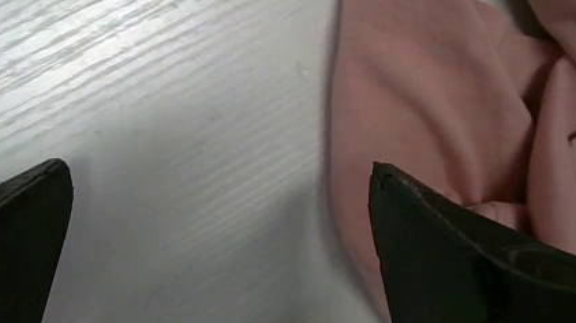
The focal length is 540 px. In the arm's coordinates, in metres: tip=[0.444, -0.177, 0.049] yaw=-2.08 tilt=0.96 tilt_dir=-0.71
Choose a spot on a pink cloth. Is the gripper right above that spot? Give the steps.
Pink cloth: at (554, 136)
Where the gripper would land: (195, 168)
Offset right in the image ~ 0.119 m
Offset up in the image ~ 0.010 m
Image right, in the arm's axes = (cos(yaw), sin(yaw)) = (cos(-2.08), sin(-2.08)) = (-0.487, -0.873)
Image up, in the arm's axes = (-sin(yaw), cos(yaw)) = (0.873, -0.487)
Move = offset right * image right + offset up * image up = 0.119 * (-0.487, -0.873) + 0.010 * (0.873, -0.487) = (-0.049, -0.109) m
Goal = tip + move = (0.444, -0.177) + (-0.049, -0.109) = (0.395, -0.286) m
Length of the move = sqrt((-0.049)**2 + (-0.109)**2) = 0.120 m
Lined up (within 0.02 m)? 0.120 >= 0.02, so no
